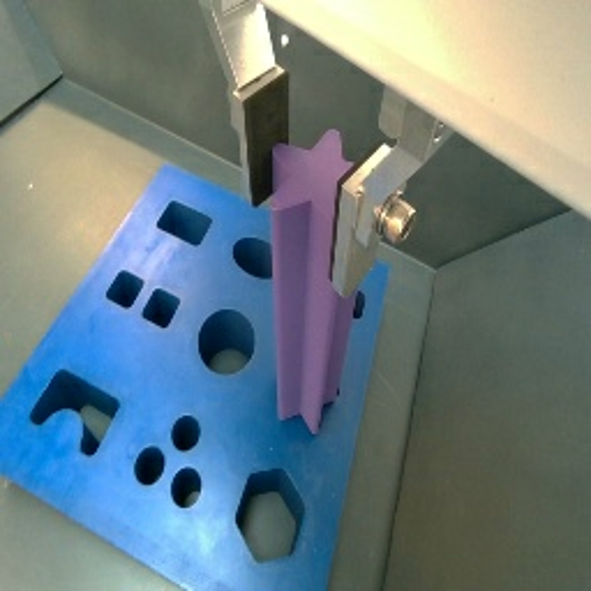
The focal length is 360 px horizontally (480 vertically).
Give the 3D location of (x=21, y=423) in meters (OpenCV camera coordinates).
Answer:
(-0.174, 0.063, 0.232)

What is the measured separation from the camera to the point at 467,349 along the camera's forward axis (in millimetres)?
306

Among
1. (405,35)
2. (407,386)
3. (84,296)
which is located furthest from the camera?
(407,386)

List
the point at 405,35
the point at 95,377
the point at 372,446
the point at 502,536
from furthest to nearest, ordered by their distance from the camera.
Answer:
1. the point at 372,446
2. the point at 95,377
3. the point at 502,536
4. the point at 405,35

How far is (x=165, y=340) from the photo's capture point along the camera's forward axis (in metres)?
0.268

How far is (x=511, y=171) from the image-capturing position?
31.7cm

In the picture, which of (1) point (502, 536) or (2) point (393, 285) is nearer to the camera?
(1) point (502, 536)

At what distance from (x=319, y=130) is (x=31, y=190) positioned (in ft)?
1.027

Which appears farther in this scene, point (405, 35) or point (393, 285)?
point (393, 285)

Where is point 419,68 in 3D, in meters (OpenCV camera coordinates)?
(0.027, -0.035, 0.074)

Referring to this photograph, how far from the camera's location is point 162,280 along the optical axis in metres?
0.291

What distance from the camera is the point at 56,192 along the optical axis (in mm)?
386

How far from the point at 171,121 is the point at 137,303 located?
0.758 ft

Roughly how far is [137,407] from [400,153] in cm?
21.5

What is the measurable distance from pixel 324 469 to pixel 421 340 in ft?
0.538

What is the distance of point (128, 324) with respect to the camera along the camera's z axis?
0.888 ft

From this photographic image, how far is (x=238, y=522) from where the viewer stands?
0.242m

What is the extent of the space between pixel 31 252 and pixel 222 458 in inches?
10.35

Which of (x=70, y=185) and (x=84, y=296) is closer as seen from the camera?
(x=84, y=296)

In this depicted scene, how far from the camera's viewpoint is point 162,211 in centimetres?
32.3

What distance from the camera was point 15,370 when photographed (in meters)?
0.298

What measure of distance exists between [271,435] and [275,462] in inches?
0.57

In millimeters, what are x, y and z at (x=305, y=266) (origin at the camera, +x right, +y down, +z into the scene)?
(8, -10, 161)
